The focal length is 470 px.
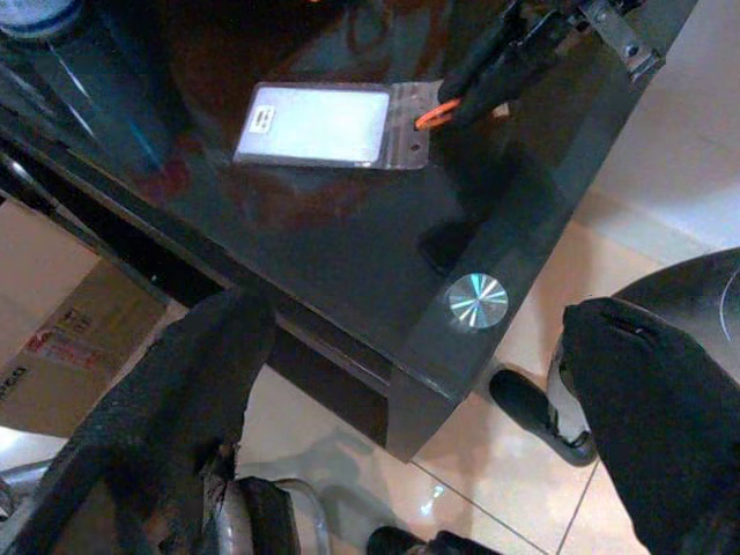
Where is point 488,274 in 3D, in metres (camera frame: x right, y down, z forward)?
(0.056, -0.003, 0.232)

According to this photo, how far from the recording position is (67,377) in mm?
713

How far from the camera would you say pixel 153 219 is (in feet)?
0.879

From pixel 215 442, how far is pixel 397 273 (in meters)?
0.166

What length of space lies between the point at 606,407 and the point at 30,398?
79.7 cm

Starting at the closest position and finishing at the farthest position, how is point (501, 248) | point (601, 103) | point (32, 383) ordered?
point (501, 248) < point (601, 103) < point (32, 383)

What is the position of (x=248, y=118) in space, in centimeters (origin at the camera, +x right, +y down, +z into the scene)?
(-7.5, -9.6, 27.3)

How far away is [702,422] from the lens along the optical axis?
0.062 meters

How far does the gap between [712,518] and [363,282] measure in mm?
181

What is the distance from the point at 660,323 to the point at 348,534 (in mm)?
728

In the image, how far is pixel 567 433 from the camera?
686mm

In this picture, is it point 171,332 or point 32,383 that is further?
point 32,383

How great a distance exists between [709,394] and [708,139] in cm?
73.3

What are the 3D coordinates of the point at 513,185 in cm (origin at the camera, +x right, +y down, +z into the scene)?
(7.5, -5.2, 25.2)

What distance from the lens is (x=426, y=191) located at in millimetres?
252

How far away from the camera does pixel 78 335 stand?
693mm

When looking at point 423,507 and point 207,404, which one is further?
point 423,507

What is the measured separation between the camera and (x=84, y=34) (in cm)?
30.9

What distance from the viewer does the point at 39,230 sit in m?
0.620

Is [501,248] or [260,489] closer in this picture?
[501,248]

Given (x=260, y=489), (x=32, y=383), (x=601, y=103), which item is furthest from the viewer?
(x=32, y=383)

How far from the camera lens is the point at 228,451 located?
0.260 feet

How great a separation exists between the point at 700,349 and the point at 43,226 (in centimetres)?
74.6
